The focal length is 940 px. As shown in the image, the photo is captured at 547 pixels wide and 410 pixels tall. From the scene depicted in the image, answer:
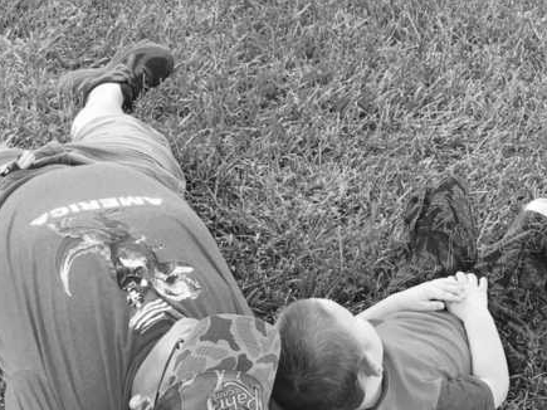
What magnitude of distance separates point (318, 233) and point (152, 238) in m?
0.70

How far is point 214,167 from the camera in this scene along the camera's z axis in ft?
10.8

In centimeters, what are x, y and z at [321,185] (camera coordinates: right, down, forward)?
(16, -7, 327)

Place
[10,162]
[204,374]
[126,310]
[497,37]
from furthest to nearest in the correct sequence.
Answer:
[497,37] > [10,162] > [126,310] > [204,374]

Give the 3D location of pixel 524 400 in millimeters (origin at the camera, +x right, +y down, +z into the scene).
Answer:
(655, 510, 2486)

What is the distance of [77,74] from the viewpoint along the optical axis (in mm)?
3573

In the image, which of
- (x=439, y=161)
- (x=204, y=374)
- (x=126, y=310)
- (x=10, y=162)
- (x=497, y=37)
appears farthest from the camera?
(x=497, y=37)

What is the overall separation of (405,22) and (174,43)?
1011 millimetres

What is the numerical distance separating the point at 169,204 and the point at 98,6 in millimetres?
1868

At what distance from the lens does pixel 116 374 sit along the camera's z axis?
88.5 inches

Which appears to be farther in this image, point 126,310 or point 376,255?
point 376,255

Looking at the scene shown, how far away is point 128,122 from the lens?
3.22 m

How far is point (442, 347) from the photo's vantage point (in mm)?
2517

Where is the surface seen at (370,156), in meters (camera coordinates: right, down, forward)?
(0.34, -0.17, 3.40)

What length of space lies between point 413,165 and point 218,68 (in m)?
0.92

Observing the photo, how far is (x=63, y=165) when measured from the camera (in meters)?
2.82

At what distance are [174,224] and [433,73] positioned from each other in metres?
1.65

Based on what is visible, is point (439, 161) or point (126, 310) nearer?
point (126, 310)

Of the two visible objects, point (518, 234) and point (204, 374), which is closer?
point (204, 374)

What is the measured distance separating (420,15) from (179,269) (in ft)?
7.17

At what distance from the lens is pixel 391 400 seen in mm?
2338

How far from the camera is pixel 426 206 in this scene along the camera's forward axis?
290 cm

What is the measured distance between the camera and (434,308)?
2632mm
